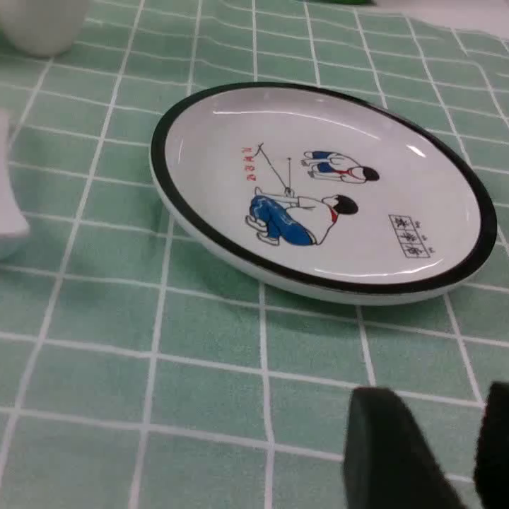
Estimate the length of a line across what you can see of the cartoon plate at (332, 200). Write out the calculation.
True span ≈ 18.6 cm
Edges: (152, 138), (490, 250)
Span in pixels = √((490 − 152)² + (250 − 138)²) = 356 px
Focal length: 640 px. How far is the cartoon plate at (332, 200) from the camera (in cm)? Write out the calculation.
Depth = focal length × true span / span in pixels = 640 × 18.6 / 356 = 33.4 cm
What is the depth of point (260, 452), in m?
0.25
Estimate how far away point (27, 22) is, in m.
0.41
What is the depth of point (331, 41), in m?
0.54
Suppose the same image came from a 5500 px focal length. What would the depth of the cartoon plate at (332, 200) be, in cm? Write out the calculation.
Depth = focal length × true span / span in pixels = 5500 × 18.6 / 356 = 287.4 cm
